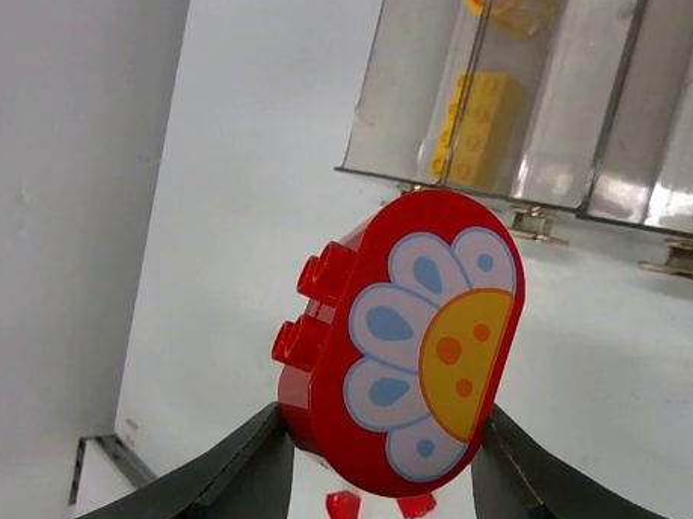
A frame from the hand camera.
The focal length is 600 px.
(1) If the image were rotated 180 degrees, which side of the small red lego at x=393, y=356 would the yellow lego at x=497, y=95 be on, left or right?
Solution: Left
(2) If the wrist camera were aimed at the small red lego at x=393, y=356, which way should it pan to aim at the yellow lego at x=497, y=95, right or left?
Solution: Right
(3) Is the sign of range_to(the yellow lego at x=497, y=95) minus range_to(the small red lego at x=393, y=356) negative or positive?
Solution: Positive
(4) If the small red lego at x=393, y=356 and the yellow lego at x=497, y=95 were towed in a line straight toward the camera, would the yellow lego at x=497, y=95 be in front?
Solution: No
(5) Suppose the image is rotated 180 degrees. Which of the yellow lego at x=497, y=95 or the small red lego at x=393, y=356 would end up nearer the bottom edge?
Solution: The yellow lego
